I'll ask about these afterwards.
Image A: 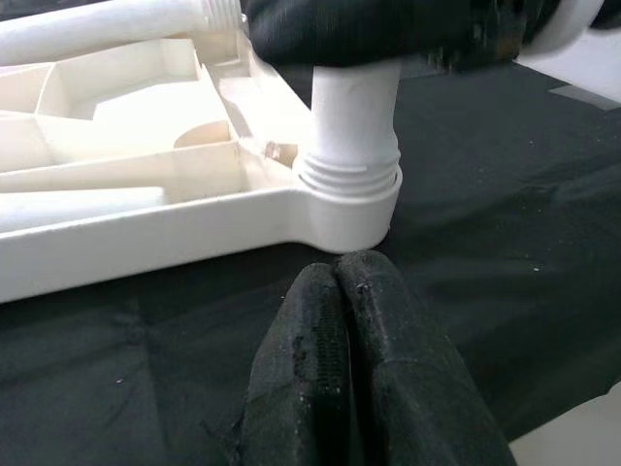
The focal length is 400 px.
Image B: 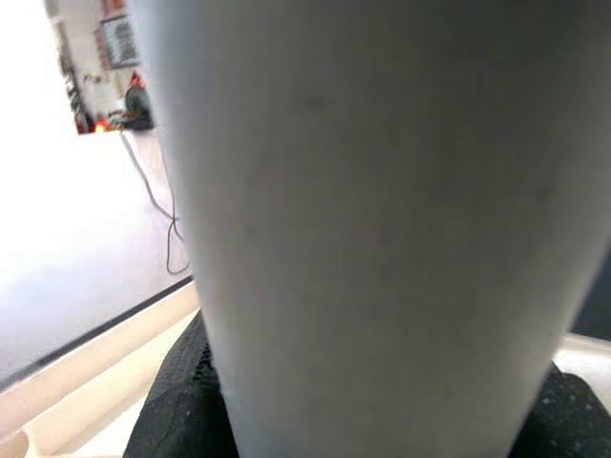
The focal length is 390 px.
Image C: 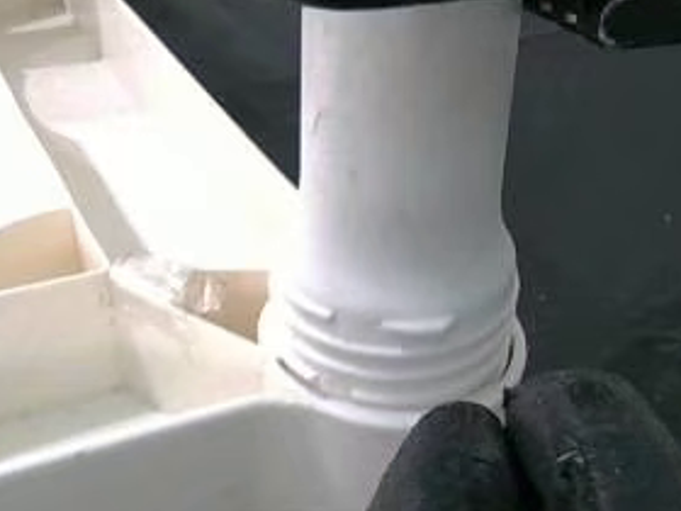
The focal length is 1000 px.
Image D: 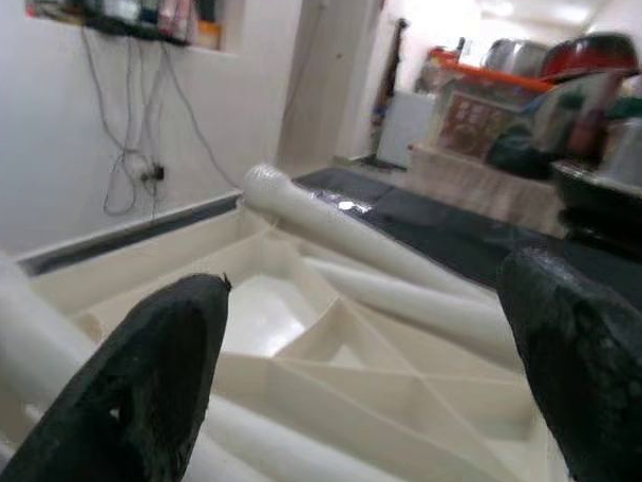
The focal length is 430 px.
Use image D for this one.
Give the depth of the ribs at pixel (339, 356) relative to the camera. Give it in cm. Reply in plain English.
Relative to the camera, the ribs at pixel (339, 356) sits at a depth of 27.9 cm.
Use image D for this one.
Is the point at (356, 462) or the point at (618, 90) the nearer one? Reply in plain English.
Weighing the point at (356, 462) against the point at (618, 90) for camera distance, the nearer is the point at (356, 462).
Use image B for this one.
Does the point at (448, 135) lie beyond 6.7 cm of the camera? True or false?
false
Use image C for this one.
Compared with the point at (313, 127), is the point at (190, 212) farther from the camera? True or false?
true
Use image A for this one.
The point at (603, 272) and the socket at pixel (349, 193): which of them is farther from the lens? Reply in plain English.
Between the point at (603, 272) and the socket at pixel (349, 193), the greater distance from the camera belongs to the point at (603, 272).
